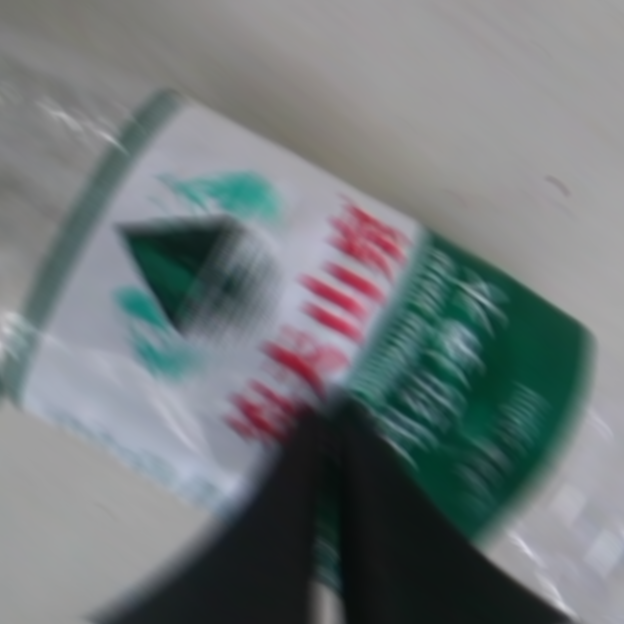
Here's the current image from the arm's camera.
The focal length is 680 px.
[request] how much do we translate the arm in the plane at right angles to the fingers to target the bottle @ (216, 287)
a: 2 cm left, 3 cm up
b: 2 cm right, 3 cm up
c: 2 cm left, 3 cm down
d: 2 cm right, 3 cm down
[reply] a
